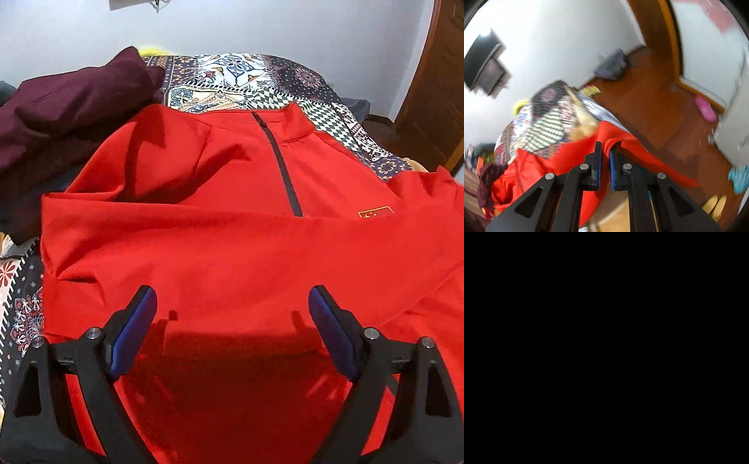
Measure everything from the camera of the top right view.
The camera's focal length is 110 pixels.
depth reading for the dark bag @ (x=612, y=66) - 122.7 cm.
distance from camera to the point at (x=642, y=117) - 88.6 cm.
the point at (x=691, y=130) distance to camera - 60.8 cm.
range to the point at (x=612, y=155) - 8.6 cm.
distance from the point at (x=537, y=110) to the dark bag @ (x=612, y=66) - 101.2 cm.
nearer of the point at (x=537, y=110) and the point at (x=641, y=181) - The point at (x=641, y=181).
sensor-to-point at (x=628, y=66) distance - 136.4 cm.
range to the point at (x=635, y=119) - 91.0 cm.
